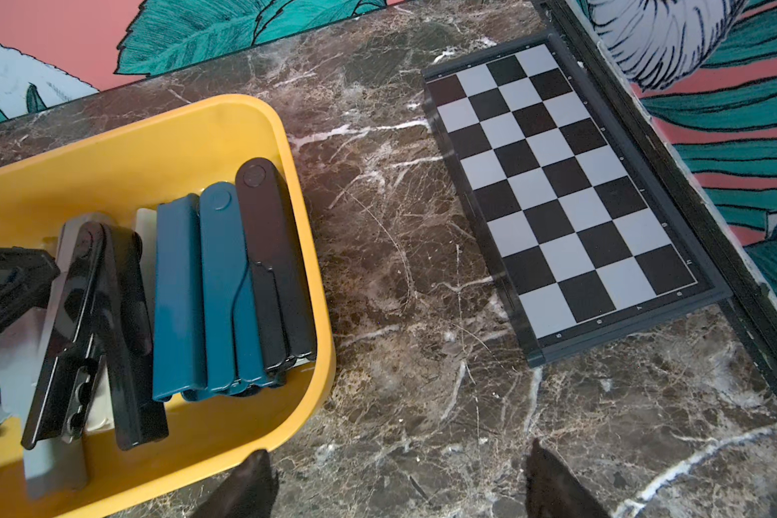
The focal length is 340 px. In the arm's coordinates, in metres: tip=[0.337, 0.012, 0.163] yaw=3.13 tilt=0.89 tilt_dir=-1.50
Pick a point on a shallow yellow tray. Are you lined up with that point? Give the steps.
Shallow yellow tray: at (321, 380)
Spot straight below the gripper: (419, 446)
Offset right in the picture ≈ -0.049 m
Offset up in the picture ≈ 0.031 m
Picture right, in the arm's axes = (cos(yaw), sin(yaw)) = (cos(3.13), sin(3.13)) = (-1.000, 0.012)
Picture up, in the arm's axes = (-sin(yaw), cos(yaw)) = (-0.012, -1.000)
Move = offset right × picture right + offset up × picture up = -0.049 × (-1.000, 0.012) + 0.031 × (-0.012, -1.000) = (0.049, -0.032) m
New position = tip + move = (0.337, 0.012) + (0.049, -0.032) = (0.386, -0.020) m
Length of the move = √(0.049² + (-0.032)²) = 0.059 m
Lined up (within 0.02 m)? 0.059 ≥ 0.02, so no
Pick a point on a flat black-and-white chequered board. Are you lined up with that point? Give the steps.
Flat black-and-white chequered board: at (564, 192)
Spot straight below the gripper: (419, 446)
Offset right in the picture ≈ 0.112 m
Offset up in the picture ≈ 0.160 m
Picture right, in the arm's axes = (cos(yaw), sin(yaw)) = (cos(3.13), sin(3.13)) = (-1.000, 0.012)
Picture up, in the arm's axes = (-sin(yaw), cos(yaw)) = (-0.012, -1.000)
Move = offset right × picture right + offset up × picture up = 0.112 × (-1.000, 0.012) + 0.160 × (-0.012, -1.000) = (-0.114, -0.159) m
New position = tip + move = (0.337, 0.012) + (-0.114, -0.159) = (0.223, -0.147) m
Length of the move = √((-0.114)² + (-0.159)²) = 0.196 m
Lined up (within 0.02 m)? 0.196 ≥ 0.02, so no
